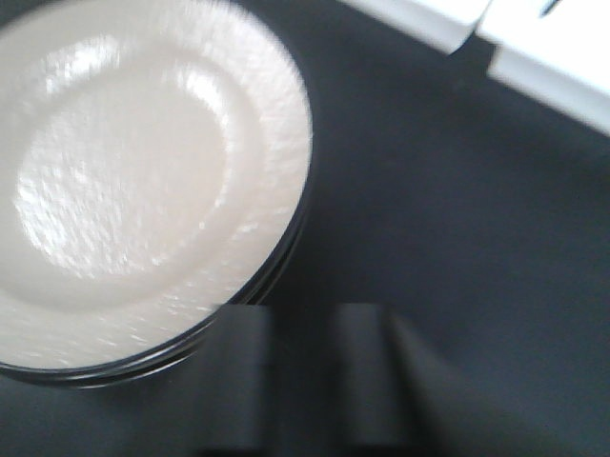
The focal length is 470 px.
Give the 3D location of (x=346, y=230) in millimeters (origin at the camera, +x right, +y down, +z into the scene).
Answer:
(28, 11, 309)

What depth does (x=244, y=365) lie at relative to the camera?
85 millimetres

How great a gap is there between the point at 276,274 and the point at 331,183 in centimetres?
10.5

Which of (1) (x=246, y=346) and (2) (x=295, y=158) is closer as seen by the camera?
(1) (x=246, y=346)

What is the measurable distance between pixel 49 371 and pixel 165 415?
168mm

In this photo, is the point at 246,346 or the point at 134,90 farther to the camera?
the point at 134,90

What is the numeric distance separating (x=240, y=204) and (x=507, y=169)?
0.187m

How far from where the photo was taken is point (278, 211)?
0.241 meters

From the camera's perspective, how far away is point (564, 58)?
0.281 m

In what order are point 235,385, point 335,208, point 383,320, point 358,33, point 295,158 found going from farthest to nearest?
point 358,33 > point 335,208 > point 295,158 > point 383,320 > point 235,385

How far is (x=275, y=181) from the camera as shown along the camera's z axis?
9.89 inches

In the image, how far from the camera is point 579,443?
0.255 metres

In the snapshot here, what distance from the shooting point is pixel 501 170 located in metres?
0.323

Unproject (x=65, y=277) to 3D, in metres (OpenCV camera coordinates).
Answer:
(-0.125, 0.034, 0.250)

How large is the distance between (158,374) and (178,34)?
0.654ft

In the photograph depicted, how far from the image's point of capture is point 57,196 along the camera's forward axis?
10.65 inches

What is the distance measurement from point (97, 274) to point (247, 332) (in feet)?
0.608

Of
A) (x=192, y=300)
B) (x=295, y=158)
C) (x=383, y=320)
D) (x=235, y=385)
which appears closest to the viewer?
(x=235, y=385)

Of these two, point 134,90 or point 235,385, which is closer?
point 235,385

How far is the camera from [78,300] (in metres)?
0.241

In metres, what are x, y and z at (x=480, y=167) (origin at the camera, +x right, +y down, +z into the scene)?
(0.121, -0.032, 0.325)

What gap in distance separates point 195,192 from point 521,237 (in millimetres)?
205

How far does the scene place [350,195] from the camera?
320 millimetres
